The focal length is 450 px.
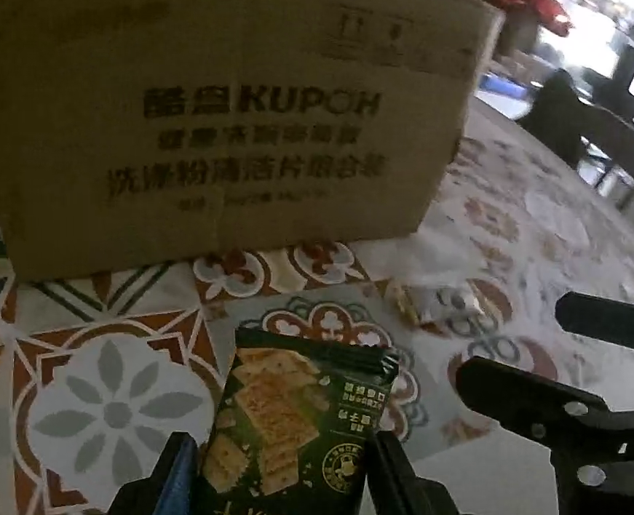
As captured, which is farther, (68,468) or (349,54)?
(349,54)

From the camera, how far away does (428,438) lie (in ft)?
0.561

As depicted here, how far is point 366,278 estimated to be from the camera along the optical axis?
0.239 metres

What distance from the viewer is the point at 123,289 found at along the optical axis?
0.652ft

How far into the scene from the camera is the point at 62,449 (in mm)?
133

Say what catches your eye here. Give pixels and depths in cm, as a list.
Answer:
- dark green cracker packet [287, 403]: 11.2 cm
- tall brown cardboard box [215, 112]: 17.0 cm

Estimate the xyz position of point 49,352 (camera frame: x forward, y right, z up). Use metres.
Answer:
(0.164, -0.114, -0.037)

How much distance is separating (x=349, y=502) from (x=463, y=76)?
19.4 cm

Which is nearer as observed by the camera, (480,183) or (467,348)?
(467,348)

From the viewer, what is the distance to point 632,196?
0.552 m

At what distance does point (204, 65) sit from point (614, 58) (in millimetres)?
3937

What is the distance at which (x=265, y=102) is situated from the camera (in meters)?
0.176

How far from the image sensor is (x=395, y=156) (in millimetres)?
225

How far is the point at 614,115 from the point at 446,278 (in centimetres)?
56.8

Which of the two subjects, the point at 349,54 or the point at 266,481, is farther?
the point at 349,54

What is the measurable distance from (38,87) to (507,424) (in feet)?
0.624

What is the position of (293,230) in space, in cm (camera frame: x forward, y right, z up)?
(23.5, -1.2, 1.4)

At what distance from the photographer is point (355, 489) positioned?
0.101 metres
